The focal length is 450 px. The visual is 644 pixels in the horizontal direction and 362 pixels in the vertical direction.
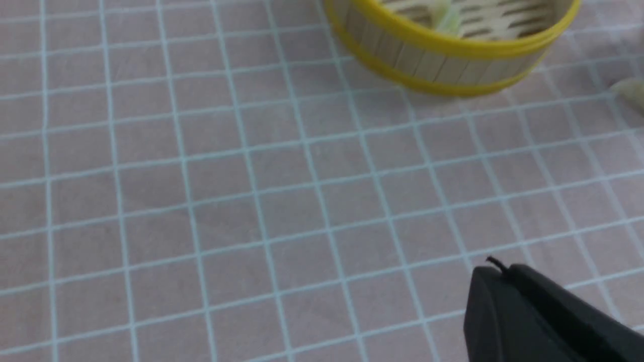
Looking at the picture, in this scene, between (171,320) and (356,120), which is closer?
(171,320)

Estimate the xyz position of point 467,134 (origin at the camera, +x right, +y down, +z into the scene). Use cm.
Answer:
(12.6, -4.6, 40.4)

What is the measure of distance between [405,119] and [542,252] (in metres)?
0.156

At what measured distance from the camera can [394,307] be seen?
0.331 meters

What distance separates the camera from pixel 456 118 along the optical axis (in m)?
0.408

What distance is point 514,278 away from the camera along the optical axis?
10.7cm

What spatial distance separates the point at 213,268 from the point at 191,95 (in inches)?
5.85

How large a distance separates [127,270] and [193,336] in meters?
0.066

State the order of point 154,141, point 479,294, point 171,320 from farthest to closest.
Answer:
point 154,141
point 171,320
point 479,294

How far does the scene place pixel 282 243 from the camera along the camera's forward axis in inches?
13.31

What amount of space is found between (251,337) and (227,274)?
0.047 meters

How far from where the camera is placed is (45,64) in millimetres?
375

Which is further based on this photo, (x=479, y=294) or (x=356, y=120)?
(x=356, y=120)

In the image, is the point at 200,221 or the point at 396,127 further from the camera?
the point at 396,127

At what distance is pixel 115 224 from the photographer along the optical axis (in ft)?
1.077

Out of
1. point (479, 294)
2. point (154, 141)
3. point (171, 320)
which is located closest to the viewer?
point (479, 294)

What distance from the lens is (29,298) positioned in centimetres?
30.2

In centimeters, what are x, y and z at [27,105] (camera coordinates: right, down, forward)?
(-23.3, -6.4, 35.7)

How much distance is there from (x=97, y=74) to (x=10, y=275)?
0.170 m

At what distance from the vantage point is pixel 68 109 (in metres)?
0.360

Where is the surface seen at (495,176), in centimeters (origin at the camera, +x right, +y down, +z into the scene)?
(14.6, -0.9, 39.1)

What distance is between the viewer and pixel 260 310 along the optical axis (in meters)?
0.317

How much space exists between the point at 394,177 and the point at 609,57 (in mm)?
292
